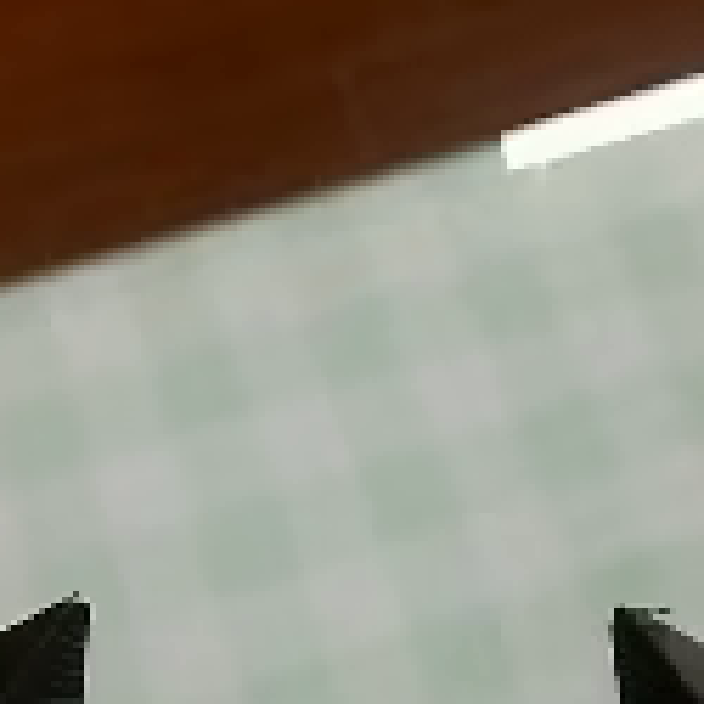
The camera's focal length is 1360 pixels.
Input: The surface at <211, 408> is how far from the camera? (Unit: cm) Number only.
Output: 63.0
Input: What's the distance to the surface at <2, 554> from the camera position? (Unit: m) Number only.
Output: 0.603
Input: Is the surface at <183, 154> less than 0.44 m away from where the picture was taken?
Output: no
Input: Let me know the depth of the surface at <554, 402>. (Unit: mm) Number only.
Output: 632
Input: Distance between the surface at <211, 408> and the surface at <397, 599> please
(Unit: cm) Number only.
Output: 12.4
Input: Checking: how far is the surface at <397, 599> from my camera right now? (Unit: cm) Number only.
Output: 59.7
